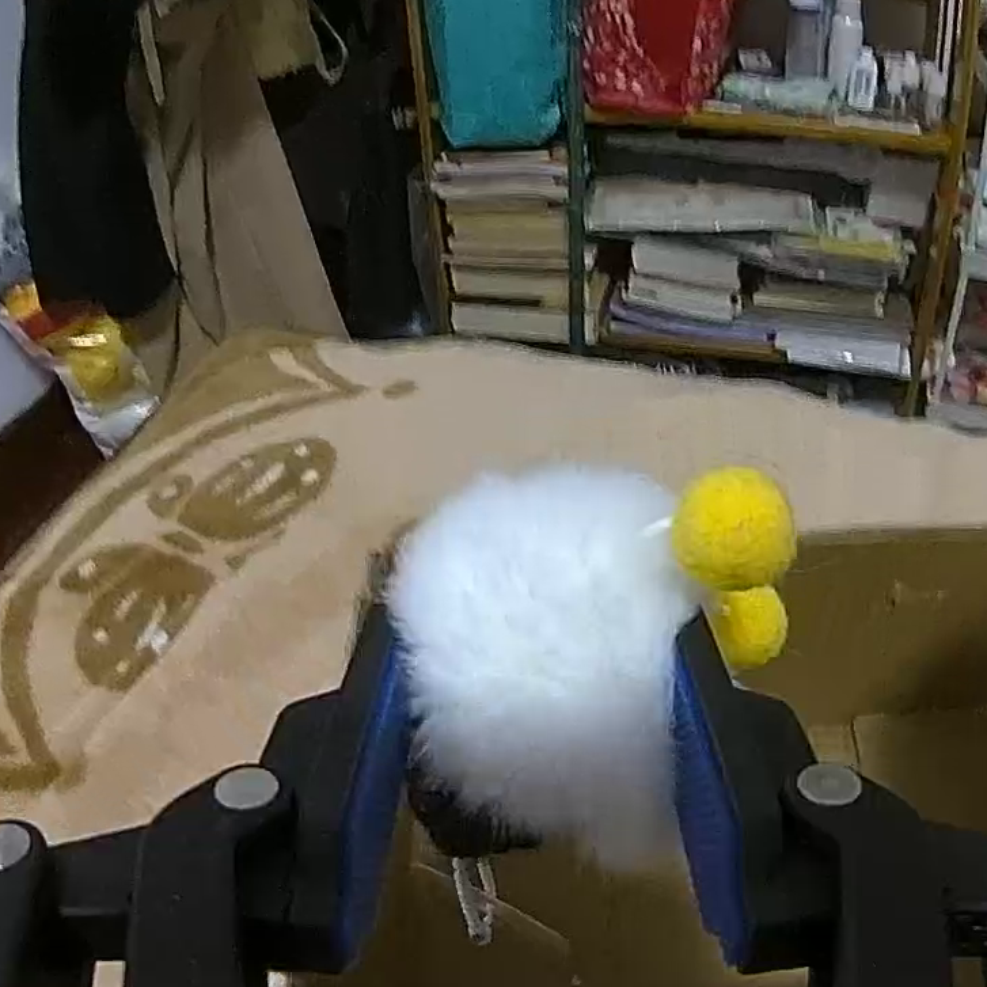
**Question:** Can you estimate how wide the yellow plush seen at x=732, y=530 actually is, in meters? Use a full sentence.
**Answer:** The span of the yellow plush seen at x=732, y=530 from edge to edge is 0.014 m.

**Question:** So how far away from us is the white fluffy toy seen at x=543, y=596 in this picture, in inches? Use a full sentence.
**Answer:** The distance from the camera to the white fluffy toy seen at x=543, y=596 is 4.0 in.

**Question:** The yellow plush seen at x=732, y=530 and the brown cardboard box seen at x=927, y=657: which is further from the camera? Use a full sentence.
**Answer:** Depth comparison of the yellow plush seen at x=732, y=530 and the brown cardboard box seen at x=927, y=657: the farther is the brown cardboard box.

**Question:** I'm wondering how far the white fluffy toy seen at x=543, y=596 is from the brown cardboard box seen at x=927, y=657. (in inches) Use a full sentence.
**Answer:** distance from the brown cardboard box seen at x=927, y=657 to the white fluffy toy seen at x=543, y=596 is roughly 9.3 in

